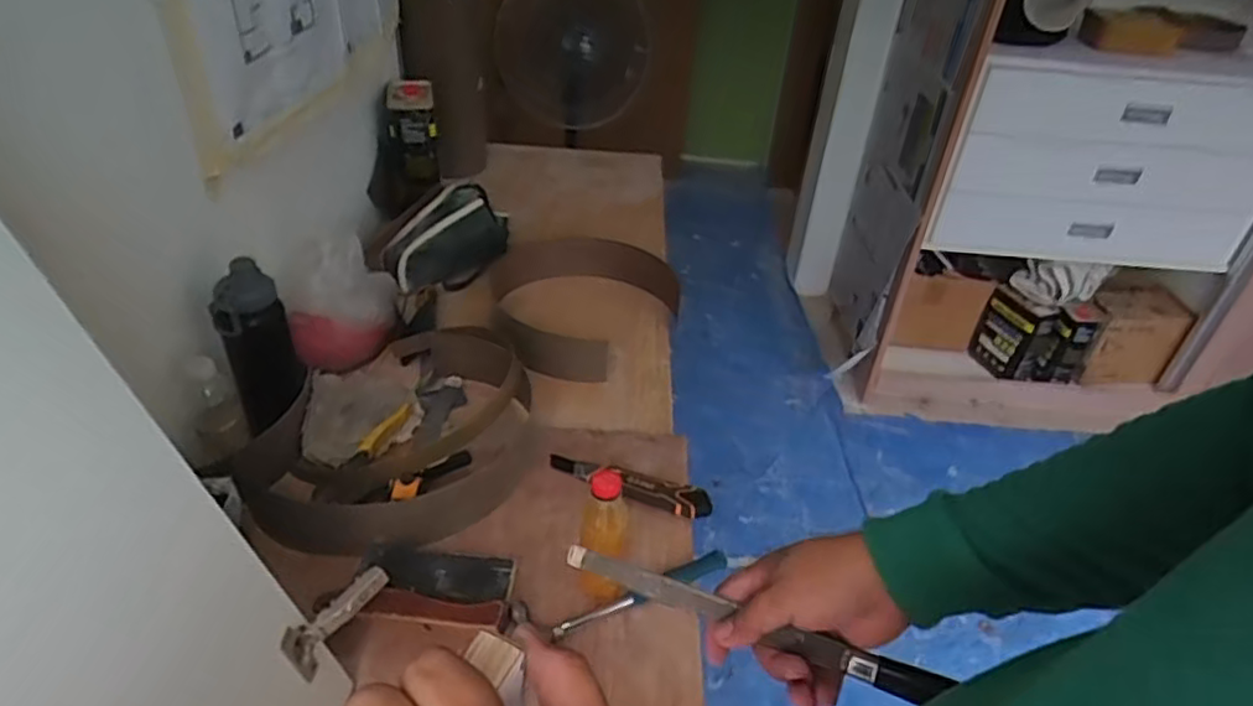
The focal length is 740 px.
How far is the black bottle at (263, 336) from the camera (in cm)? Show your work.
Endpoints: (230, 261), (282, 414)
Physical size ≈ 20.9 cm
Apparent size = √((282 − 230)² + (414 − 261)²) = 162 px
Distance = focal length × physical size / apparent size = 740 × 20.9 / 162 = 95.5 cm
